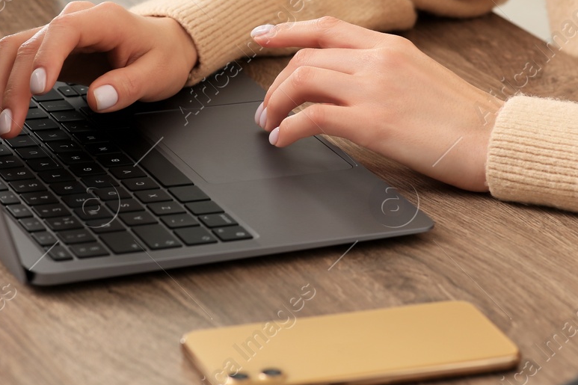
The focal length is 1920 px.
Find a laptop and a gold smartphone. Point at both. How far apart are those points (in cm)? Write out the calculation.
Laptop: at (64, 143), depth ≈ 88.7 cm
Gold smartphone: at (348, 350), depth ≈ 73.2 cm
Offset across the image ≈ 14.2 cm
Depth offset = 88.7 - 73.2 = 15.5 cm
Distance = sqrt(offset across the image^2 + depth offset^2) = sqrt(14.2^2 + 15.5^2) = 21.0 cm
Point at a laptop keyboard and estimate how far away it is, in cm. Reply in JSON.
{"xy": [94, 182], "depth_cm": 84.4}
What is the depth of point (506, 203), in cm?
85.9
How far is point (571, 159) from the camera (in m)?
0.850
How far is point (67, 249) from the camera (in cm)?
78.6
